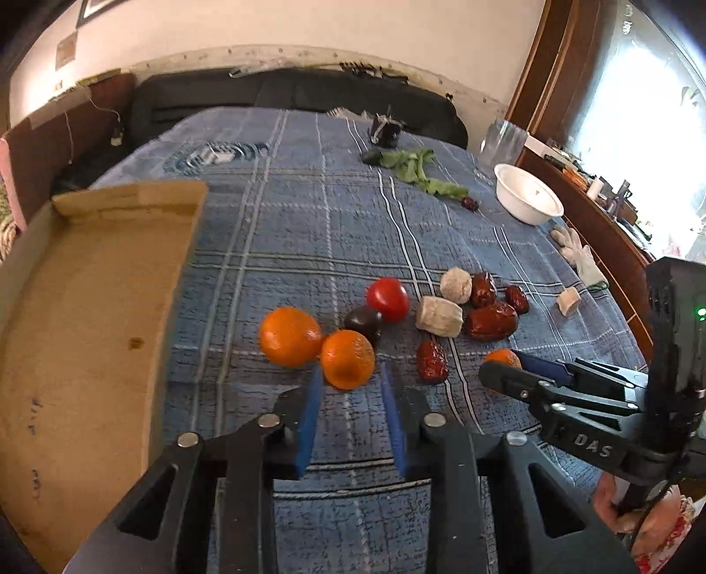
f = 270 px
In the image, the orange at 290,335 is, relative to the big red date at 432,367, on the left.
Moving the big red date over to the blue plaid cloth at 300,226 requires a horizontal shift in the frame to the left.
the on-screen vertical direction for getting the orange at 290,335 to the blue plaid cloth at 300,226 is up
the depth move for the big red date to reach the blue plaid cloth at 300,226, relative to the camera, is farther
